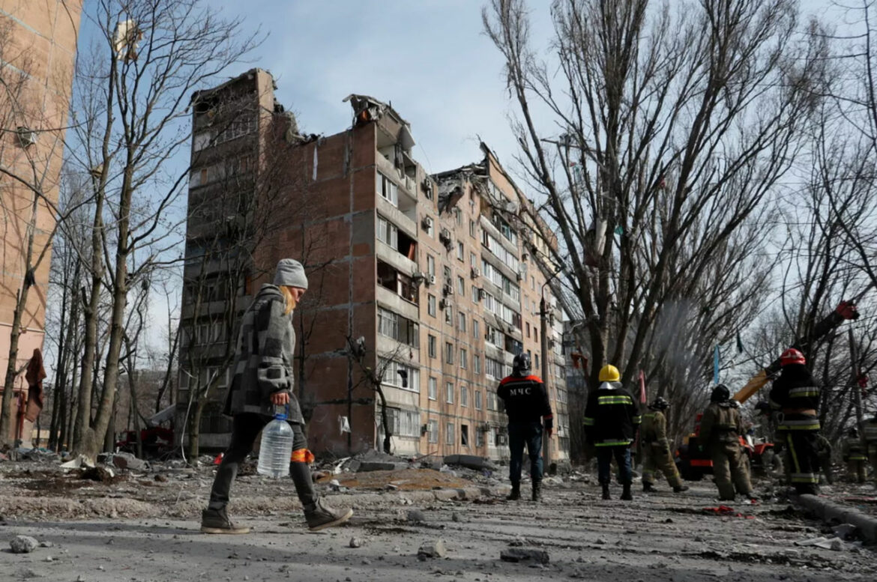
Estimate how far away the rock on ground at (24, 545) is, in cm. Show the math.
Endpoints: (8, 544), (39, 544)
Physical span ≈ 14.9 cm
Span in pixels = 39 − 8 = 31 px
Focal length ≈ 670 px
Distance from the camera = focal length × physical span ÷ span in pixels = 670 × 14.9 ÷ 31 = 322.0 cm
